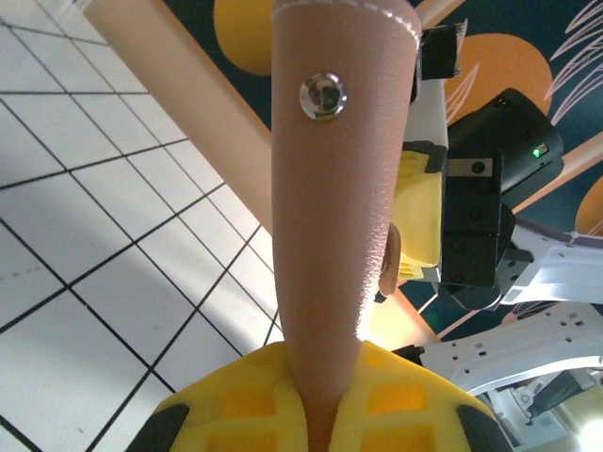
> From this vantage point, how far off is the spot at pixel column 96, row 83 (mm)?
I'd say 528mm.
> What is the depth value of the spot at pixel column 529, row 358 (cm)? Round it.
About 40cm.
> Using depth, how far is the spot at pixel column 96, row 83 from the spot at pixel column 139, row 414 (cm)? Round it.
Best guess: 46cm.
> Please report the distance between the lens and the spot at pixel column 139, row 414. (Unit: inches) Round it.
Estimated at 12in.
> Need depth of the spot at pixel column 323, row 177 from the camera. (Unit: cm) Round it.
I'd estimate 6cm.
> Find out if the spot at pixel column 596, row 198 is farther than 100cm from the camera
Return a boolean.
False
